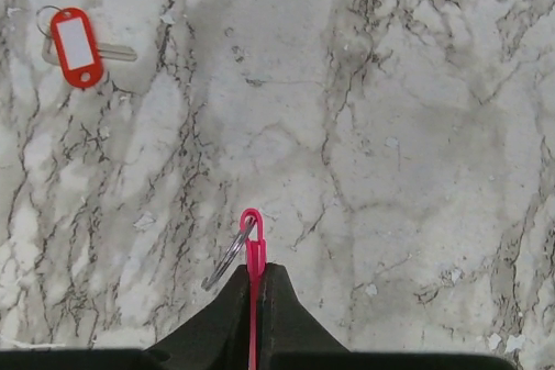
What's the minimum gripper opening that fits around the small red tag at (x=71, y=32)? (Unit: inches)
~0.8 in
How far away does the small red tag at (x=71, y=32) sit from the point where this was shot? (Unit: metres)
~0.244 m
